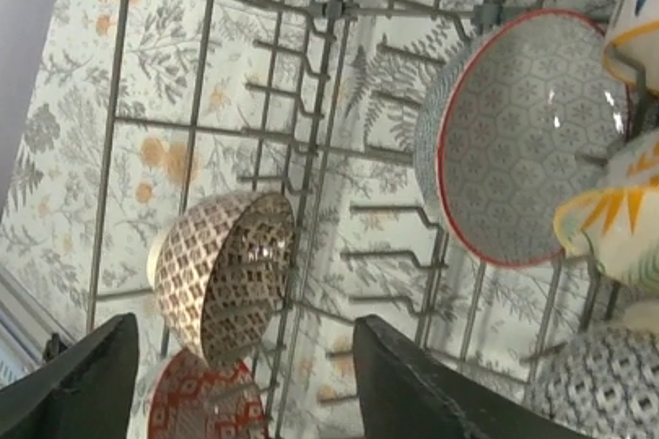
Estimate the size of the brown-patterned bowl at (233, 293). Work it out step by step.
Physical size ≈ 10.0 cm
Edge pixels: (208, 362), (233, 195)
Size in pixels = √((233 − 208)² + (362 − 195)²) = 169 px
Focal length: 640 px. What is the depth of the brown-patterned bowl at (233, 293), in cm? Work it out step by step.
Depth = focal length × physical size / size in pixels = 640 × 10.0 / 169 = 37.9 cm
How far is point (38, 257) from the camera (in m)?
0.71
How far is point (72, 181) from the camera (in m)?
0.66
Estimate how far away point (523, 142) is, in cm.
30.3
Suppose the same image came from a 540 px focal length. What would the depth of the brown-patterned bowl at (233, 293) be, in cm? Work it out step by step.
Depth = focal length × physical size / size in pixels = 540 × 10.0 / 169 = 32.0 cm
